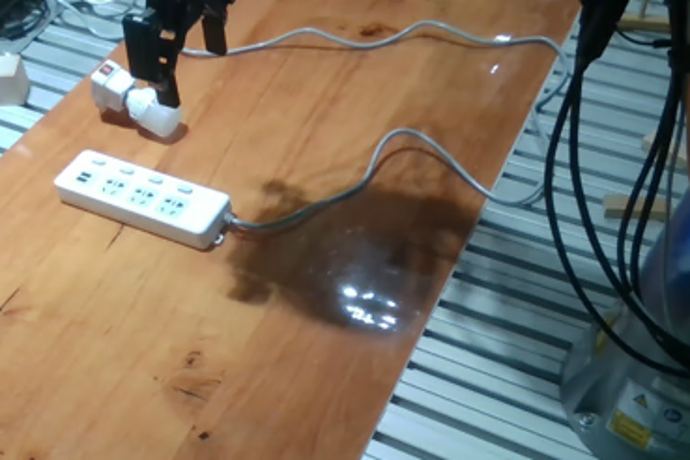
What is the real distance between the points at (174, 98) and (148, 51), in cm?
7.0
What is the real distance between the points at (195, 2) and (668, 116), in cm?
43.2
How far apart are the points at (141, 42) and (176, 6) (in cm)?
4.8
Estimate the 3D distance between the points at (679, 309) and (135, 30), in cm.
50.0
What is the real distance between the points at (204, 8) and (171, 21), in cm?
6.8
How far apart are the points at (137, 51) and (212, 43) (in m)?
0.131
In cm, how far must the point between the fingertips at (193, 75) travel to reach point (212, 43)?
4.3
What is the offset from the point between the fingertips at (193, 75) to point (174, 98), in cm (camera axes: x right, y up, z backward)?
-1.2, -2.9, 4.0
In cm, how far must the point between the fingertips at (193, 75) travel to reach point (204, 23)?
5.3
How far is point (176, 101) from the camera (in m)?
0.809
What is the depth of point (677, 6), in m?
0.517
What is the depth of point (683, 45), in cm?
51.5
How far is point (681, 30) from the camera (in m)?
0.515
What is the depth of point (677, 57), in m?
0.523
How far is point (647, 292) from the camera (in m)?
0.695
